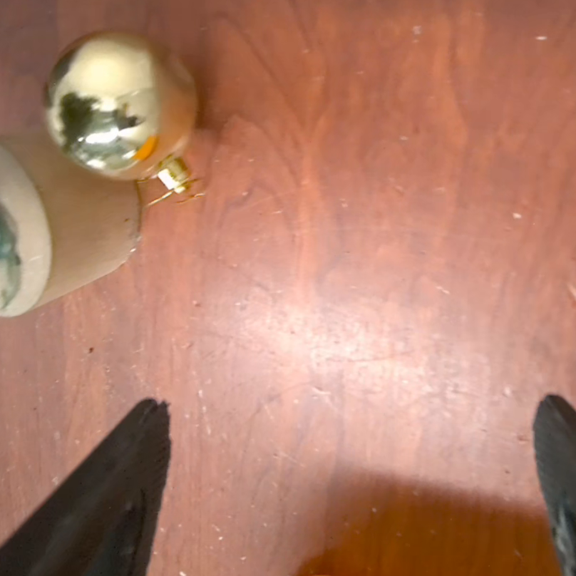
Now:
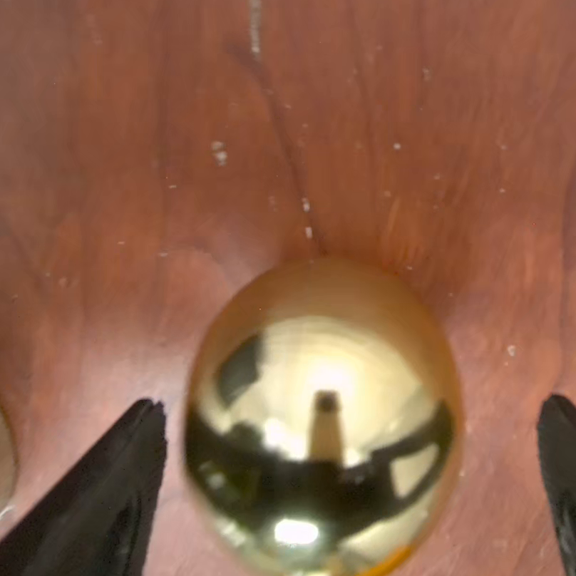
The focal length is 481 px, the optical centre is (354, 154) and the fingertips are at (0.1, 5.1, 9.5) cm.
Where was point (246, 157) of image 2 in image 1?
out of view
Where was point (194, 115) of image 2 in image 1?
out of view
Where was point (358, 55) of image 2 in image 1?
out of view
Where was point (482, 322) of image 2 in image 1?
[393, 15]
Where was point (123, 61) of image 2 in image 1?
out of view
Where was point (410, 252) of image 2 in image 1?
out of view
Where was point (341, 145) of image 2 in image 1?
out of view
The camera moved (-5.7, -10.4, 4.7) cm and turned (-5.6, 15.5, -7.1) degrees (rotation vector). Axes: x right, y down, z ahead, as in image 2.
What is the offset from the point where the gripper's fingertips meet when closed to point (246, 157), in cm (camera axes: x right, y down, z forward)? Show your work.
Match in image 1: out of view, so can't triangulate
Depth by eye ≈ 12.0 cm
Right of the camera = (x - centre x) * depth / focal length = (246 - 354) * 12.0 / 481 = -2.7 cm
Down from the camera = (y - centre y) * depth / focal length = (157 - 154) * 12.0 / 481 = 0.1 cm
Offset = (right, down, depth) - fingertips = (-2.7, 0.1, 12.0) - (0.1, 5.1, 9.5) = (-2.8, -5.0, 2.5) cm
If I closed now, would that point be between the fingertips? no
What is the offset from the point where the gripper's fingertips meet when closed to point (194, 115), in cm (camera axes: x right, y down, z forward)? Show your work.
Match in image 1: out of view, so can't triangulate
Depth by eye ≈ 11.9 cm
Right of the camera = (x - centre x) * depth / focal length = (194 - 354) * 11.9 / 481 = -4.0 cm
Down from the camera = (y - centre y) * depth / focal length = (115 - 154) * 11.9 / 481 = -1.0 cm
Offset = (right, down, depth) - fingertips = (-4.0, -1.0, 11.9) - (0.1, 5.1, 9.5) = (-4.1, -6.1, 2.4) cm
If I closed now, would that point be between the fingertips? no
